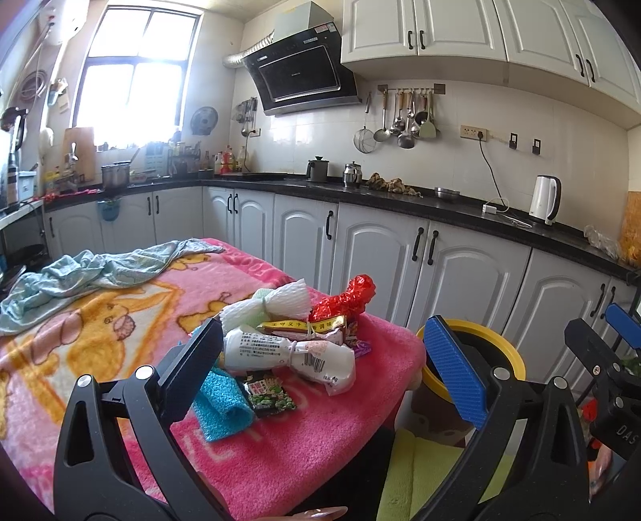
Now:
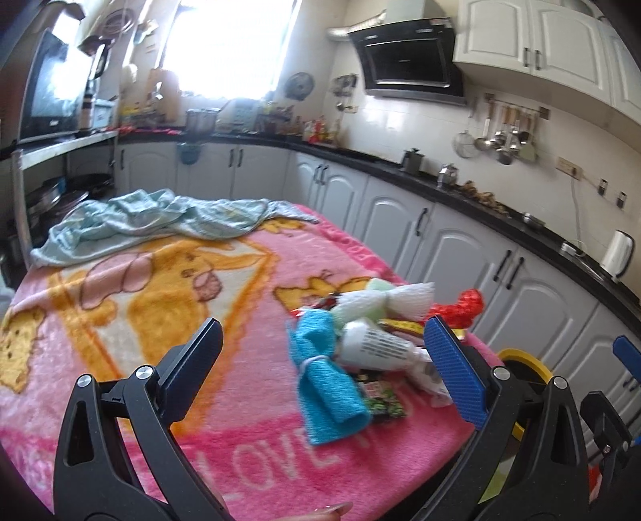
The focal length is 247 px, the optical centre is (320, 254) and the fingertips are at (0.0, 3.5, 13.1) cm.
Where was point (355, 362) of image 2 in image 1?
[238, 366]
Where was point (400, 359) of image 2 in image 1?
[274, 355]
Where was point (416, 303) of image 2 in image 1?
[291, 301]
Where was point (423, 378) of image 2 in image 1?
[306, 370]
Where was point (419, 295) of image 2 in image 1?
[292, 294]
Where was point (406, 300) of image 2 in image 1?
[281, 301]
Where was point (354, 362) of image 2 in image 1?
[238, 366]
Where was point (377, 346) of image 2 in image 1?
[252, 347]
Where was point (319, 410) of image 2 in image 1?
[209, 411]
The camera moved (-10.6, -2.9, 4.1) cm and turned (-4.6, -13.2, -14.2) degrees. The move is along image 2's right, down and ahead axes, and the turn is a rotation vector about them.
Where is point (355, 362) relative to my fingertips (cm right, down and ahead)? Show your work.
Same point in image 1: (238, 366)
Lens distortion: too large to triangulate
Depth by eye ≈ 26.6 cm
Right of the camera ≈ 4.0 cm
Down from the camera ≈ 12.5 cm
From the fingertips = (right, down, depth) - fingertips = (4.0, 12.5, 26.6) - (0.0, 3.5, 13.1) = (4.0, 9.0, 13.5) cm
Would closing now pinch that exact spot? no
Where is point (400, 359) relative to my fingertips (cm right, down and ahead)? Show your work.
Same point in image 1: (274, 355)
Lens distortion: too large to triangulate
Depth by eye ≈ 25.2 cm
Right of the camera ≈ 9.0 cm
Down from the camera ≈ 11.9 cm
From the fingertips = (right, down, depth) - fingertips = (9.0, 11.9, 25.2) - (0.0, 3.5, 13.1) = (9.0, 8.4, 12.1) cm
Would closing now pinch that exact spot? no
